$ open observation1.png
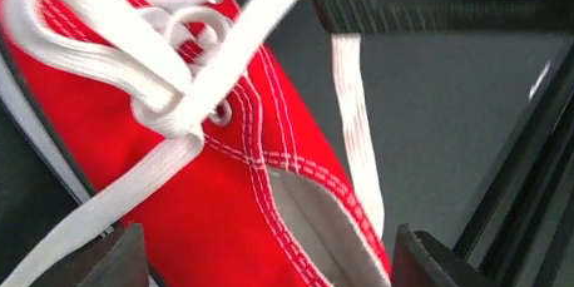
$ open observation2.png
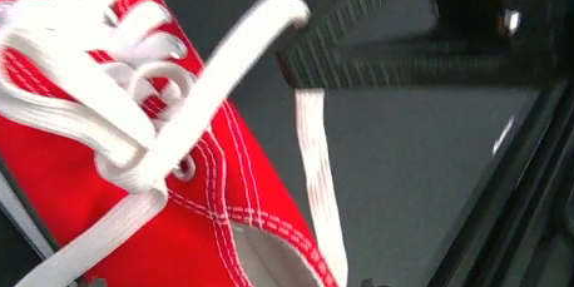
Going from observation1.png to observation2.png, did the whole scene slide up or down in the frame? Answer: Down
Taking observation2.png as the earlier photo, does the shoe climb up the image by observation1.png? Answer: Yes
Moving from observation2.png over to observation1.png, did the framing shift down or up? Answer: Down
